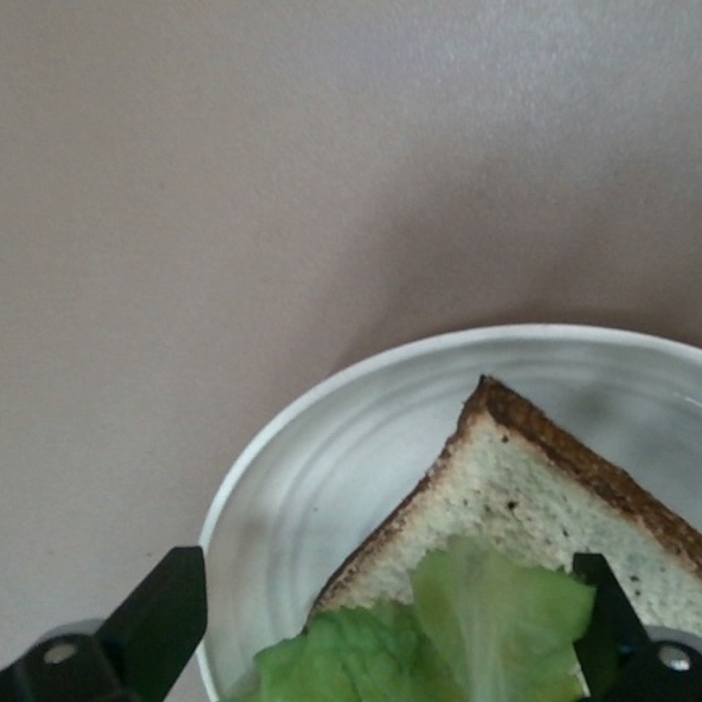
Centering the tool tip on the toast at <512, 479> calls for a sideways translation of 0.029 meters to the right.
